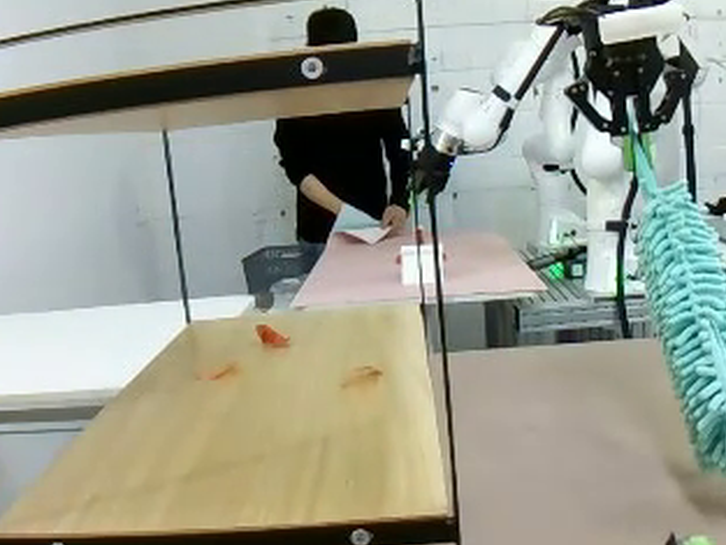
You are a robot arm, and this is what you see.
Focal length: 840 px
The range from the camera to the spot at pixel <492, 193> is 3.5 m.
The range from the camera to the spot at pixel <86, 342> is 1.5 m.
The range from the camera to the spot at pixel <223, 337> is 0.6 m.
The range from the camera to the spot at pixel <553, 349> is 1.1 m.
